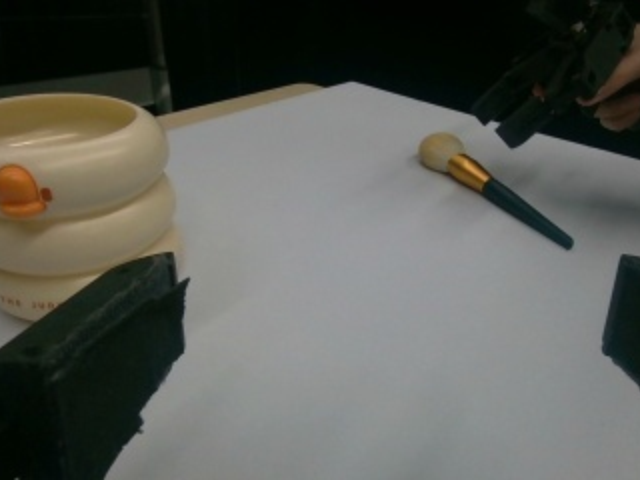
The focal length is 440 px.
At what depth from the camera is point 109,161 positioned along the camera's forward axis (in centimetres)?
20.5

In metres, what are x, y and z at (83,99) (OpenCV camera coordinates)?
(-0.136, -0.082, 0.261)

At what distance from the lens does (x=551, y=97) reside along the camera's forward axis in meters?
0.317

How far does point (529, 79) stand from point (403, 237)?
0.189 meters

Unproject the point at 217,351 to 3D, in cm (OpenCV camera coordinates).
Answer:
(-5.5, 5.9, 23.7)

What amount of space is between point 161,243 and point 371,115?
1.297 ft

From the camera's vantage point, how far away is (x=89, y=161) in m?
0.200

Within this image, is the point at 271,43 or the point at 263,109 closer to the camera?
the point at 263,109

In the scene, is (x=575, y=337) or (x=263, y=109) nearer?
(x=575, y=337)

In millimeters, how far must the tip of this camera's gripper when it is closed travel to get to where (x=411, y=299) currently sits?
175

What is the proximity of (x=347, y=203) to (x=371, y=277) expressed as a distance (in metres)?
0.101

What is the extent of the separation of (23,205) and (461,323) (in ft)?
0.769

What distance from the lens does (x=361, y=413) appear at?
8.24 inches

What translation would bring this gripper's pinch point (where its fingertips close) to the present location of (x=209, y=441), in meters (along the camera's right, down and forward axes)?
(-0.067, 0.081, 0.082)

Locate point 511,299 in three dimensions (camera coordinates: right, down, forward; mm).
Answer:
(130, 40, 285)

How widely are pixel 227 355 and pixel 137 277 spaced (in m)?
0.170

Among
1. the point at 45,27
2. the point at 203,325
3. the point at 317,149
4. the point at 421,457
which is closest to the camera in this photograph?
the point at 421,457

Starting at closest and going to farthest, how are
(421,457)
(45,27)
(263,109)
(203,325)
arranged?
(421,457) < (203,325) < (263,109) < (45,27)

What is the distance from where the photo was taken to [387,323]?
26.0cm

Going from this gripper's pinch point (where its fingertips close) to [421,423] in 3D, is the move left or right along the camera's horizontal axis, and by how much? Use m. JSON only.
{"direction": "right", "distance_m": 0.030}

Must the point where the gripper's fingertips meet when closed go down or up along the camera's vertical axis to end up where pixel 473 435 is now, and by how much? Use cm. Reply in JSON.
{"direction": "down", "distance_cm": 8.6}

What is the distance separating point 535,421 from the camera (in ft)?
0.685

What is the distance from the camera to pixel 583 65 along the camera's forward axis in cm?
30.2

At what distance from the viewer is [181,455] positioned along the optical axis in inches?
7.43

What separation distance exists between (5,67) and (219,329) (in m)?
1.752

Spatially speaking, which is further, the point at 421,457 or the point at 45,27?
the point at 45,27

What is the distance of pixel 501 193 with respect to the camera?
15.14 inches
